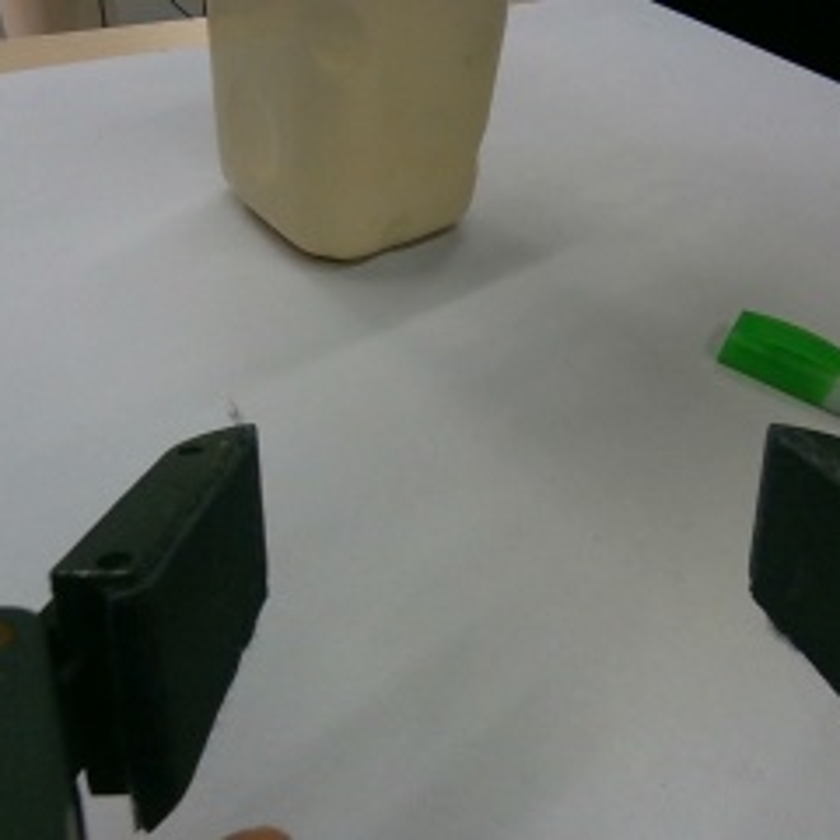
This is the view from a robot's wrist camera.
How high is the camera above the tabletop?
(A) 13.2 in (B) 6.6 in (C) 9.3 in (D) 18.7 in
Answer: B
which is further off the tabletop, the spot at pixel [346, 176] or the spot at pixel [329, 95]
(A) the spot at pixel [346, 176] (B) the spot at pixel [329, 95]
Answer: B
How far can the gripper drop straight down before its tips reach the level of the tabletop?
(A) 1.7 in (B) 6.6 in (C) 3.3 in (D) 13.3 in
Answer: C
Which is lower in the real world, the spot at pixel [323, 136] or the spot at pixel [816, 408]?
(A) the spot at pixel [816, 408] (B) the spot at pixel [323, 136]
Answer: A
